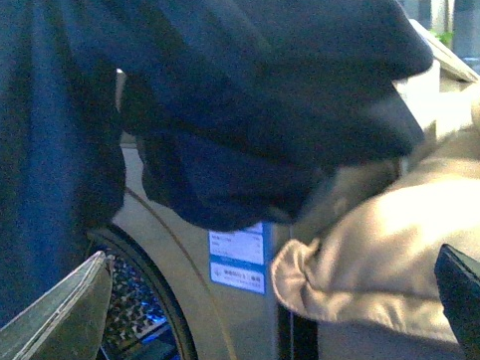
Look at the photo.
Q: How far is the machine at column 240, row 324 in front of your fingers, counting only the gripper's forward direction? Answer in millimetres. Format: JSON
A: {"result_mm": 190}
